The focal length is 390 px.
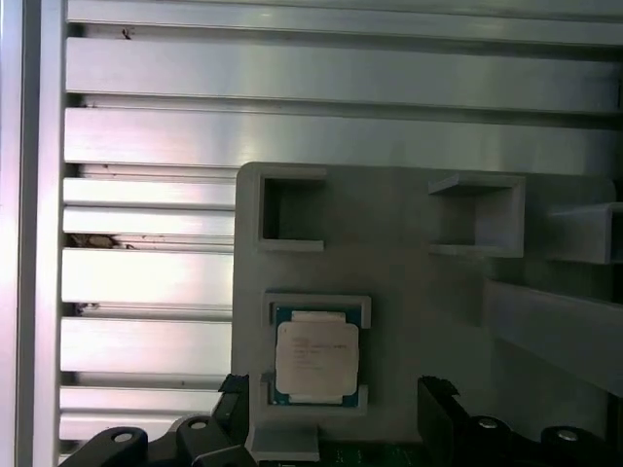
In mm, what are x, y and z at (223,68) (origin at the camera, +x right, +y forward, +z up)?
(-50, 218, 97)

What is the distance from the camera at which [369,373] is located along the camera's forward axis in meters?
0.216

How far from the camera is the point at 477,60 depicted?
8.71 inches

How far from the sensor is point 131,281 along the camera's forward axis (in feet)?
0.720

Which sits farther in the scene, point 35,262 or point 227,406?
point 35,262

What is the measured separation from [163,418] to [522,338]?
7.85 inches

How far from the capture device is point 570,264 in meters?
0.218

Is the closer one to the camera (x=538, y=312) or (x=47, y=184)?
(x=538, y=312)

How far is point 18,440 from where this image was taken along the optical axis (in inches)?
8.63

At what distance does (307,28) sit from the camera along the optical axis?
219mm

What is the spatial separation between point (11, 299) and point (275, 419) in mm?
165

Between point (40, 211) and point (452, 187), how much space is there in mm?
226

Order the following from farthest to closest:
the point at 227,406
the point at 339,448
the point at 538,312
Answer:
the point at 339,448 > the point at 538,312 > the point at 227,406

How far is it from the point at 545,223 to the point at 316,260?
0.434 feet

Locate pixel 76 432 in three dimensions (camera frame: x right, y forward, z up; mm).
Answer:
(-136, 220, -113)

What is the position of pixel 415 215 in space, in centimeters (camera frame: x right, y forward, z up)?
(5.8, 21.5, 1.3)

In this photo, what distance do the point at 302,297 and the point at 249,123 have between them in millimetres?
102

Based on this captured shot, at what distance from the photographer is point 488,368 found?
0.218 m

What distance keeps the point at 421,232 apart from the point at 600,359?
0.102 metres

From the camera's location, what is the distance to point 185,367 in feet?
0.722

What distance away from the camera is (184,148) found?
0.717 ft

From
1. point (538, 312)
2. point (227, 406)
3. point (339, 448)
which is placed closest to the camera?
point (227, 406)

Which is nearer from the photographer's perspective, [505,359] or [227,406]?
[227,406]
